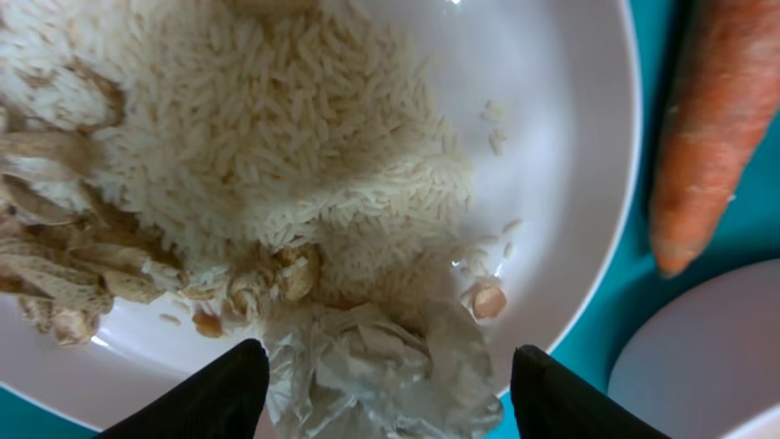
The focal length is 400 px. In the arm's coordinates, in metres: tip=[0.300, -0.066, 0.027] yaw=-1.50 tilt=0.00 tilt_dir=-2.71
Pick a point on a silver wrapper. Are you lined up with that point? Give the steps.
Silver wrapper: pixel (379, 373)
Going straight down, the gripper lands at: (387, 360)
Offset right in the picture ≈ -0.002 m
Offset up in the picture ≈ 0.001 m
Picture right, in the arm's axes = (cos(yaw), sin(yaw)) = (cos(-1.50), sin(-1.50)) = (0.071, -0.997)
Picture up, in the arm's axes = (-sin(yaw), cos(yaw)) = (0.997, 0.071)
Move = offset right × picture right + offset up × picture up = -0.002 × (0.071, -0.997) + 0.001 × (0.997, 0.071) = (0.001, 0.002) m
Target = tip + move = (0.300, -0.066) + (0.001, 0.002) = (0.301, -0.064) m
Length of the move = √(0.001² + 0.002²) = 0.002 m
Lined up (within 0.02 m)? 0.002 < 0.02, so yes
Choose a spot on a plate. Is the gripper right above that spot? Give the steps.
Plate: pixel (573, 183)
Going straight down, the gripper lands at: (387, 360)
Offset right in the picture ≈ 0.047 m
Offset up in the picture ≈ 0.038 m
Picture right, in the arm's axes = (cos(yaw), sin(yaw)) = (cos(-1.50), sin(-1.50)) = (0.071, -0.997)
Picture up, in the arm's axes = (-sin(yaw), cos(yaw)) = (0.997, 0.071)
Move = offset right × picture right + offset up × picture up = 0.047 × (0.071, -0.997) + 0.038 × (0.997, 0.071) = (0.041, -0.044) m
Target = tip + move = (0.300, -0.066) + (0.041, -0.044) = (0.341, -0.110) m
Length of the move = √(0.041² + (-0.044)²) = 0.060 m
Lined up (within 0.02 m)? 0.060 ≥ 0.02, so no
